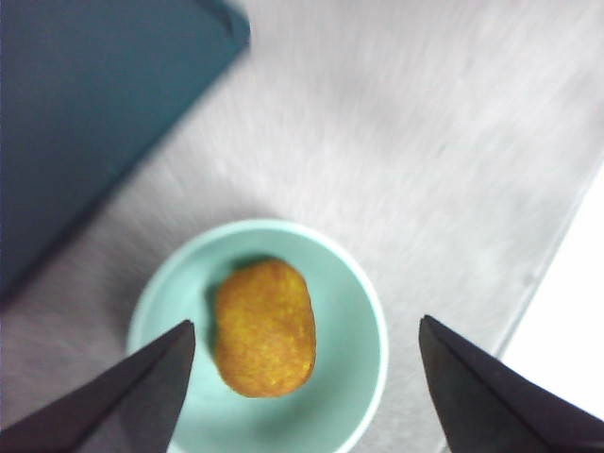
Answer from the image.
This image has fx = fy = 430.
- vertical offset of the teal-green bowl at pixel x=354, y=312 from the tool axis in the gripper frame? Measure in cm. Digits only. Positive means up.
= -5.6
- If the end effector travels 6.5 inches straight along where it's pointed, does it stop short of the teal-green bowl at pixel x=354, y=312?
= No.
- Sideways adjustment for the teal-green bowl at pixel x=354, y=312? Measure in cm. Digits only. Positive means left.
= -2.4
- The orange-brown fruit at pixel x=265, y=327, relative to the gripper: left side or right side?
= left
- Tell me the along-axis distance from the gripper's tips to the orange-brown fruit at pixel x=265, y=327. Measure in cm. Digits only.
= 7.6
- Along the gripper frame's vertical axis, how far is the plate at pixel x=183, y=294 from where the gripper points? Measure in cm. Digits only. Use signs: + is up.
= -5.2
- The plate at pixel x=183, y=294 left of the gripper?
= Yes.
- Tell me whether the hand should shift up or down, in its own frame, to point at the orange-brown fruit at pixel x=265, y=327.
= down
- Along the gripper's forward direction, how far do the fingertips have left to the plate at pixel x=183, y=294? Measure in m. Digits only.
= 0.112
